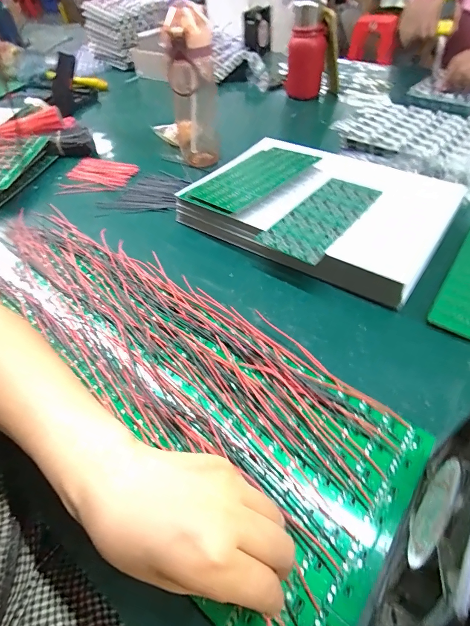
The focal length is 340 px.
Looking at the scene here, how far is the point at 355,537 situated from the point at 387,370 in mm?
148

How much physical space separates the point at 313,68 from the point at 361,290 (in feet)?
2.274

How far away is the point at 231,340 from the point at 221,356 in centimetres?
1.9

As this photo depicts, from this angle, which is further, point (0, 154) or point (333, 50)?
point (333, 50)

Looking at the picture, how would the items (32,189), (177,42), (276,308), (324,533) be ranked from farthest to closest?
1. (32,189)
2. (177,42)
3. (276,308)
4. (324,533)

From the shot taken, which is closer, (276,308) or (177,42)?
(276,308)

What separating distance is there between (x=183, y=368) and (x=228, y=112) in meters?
0.900

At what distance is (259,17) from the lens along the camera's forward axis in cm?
100.2

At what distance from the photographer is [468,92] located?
0.735 metres

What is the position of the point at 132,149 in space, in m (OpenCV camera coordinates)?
(-0.347, -0.552, 1.153)

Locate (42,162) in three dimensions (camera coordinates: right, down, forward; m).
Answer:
(-0.360, -0.283, 0.642)

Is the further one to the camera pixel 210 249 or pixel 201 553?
pixel 210 249

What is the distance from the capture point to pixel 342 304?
0.383 metres

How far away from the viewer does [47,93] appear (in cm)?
95.3

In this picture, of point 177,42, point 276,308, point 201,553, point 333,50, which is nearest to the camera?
point 201,553

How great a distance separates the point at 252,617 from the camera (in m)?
0.206

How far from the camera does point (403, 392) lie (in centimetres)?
30.5

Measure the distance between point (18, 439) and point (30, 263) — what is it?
29.0 centimetres

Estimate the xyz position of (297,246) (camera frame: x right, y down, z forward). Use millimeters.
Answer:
(72, -76, 392)

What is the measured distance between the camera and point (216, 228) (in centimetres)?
46.9

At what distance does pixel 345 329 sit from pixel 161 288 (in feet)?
0.689

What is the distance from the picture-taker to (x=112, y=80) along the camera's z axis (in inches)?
42.26

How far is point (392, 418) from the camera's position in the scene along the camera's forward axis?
282mm
